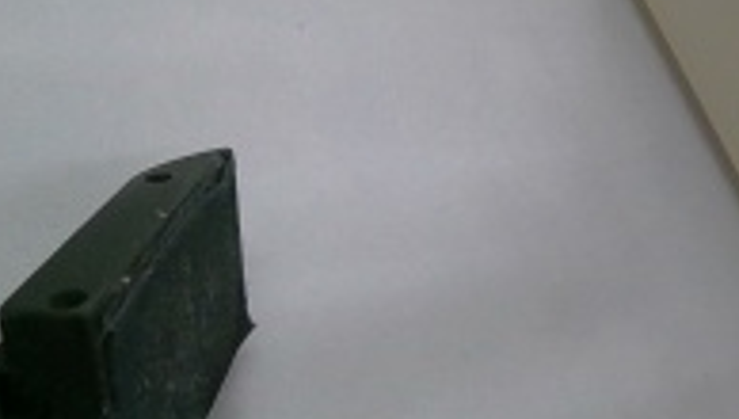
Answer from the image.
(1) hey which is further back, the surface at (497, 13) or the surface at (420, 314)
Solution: the surface at (497, 13)
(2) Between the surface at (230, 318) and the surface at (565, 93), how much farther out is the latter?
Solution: about 6.5 centimeters
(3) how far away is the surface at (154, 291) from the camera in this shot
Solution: about 7.4 centimeters
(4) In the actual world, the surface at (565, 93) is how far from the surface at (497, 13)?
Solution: about 2.2 centimeters
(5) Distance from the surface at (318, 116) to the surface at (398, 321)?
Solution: about 3.7 centimeters
